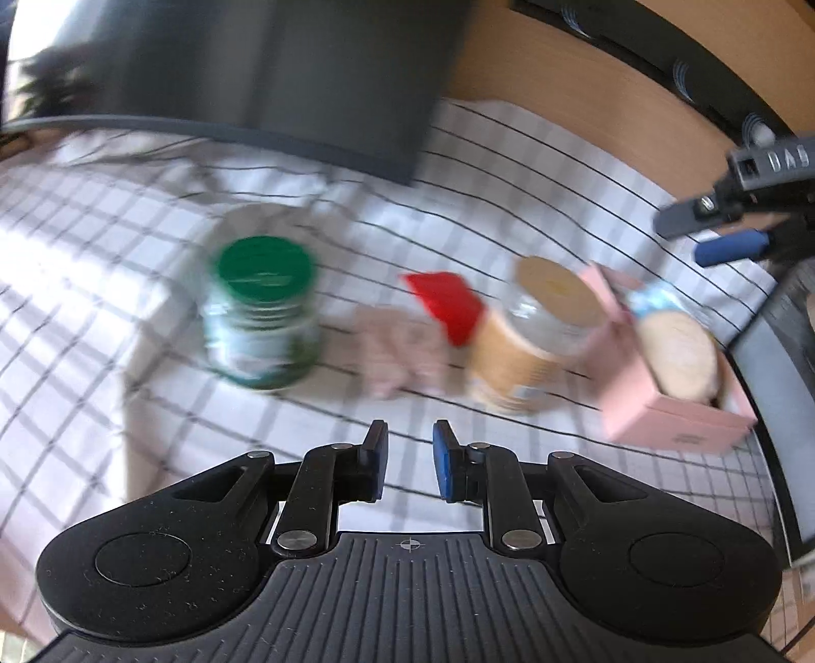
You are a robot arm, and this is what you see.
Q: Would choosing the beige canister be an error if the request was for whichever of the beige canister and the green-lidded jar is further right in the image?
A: no
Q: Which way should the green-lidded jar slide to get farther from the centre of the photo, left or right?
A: left
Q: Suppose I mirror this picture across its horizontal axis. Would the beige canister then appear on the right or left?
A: right
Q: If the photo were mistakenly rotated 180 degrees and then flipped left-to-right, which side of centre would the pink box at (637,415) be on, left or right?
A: right
